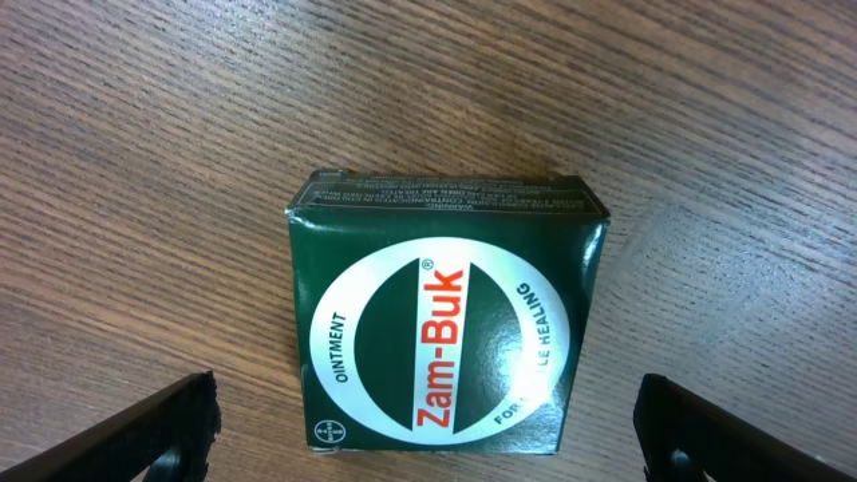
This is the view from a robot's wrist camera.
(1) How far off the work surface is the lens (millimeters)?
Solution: 107 millimetres
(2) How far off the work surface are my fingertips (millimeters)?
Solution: 31 millimetres
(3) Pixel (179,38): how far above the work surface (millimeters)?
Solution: 0 millimetres
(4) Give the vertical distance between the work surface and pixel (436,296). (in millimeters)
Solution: 28 millimetres
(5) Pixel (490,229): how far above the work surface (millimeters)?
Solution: 28 millimetres
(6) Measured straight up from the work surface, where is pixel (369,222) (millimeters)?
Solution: 27 millimetres
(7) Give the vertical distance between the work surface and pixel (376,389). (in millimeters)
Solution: 27 millimetres
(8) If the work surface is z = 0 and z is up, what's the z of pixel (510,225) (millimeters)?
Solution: 28 millimetres
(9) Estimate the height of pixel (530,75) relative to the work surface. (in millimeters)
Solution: 0 millimetres
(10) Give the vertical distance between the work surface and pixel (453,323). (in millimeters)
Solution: 27 millimetres
